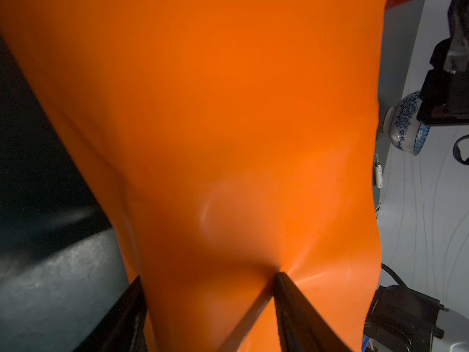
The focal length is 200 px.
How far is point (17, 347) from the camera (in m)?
0.100
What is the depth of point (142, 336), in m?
0.081
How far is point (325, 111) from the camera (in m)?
0.074
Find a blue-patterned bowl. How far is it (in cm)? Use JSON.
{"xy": [405, 124], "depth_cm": 35.4}
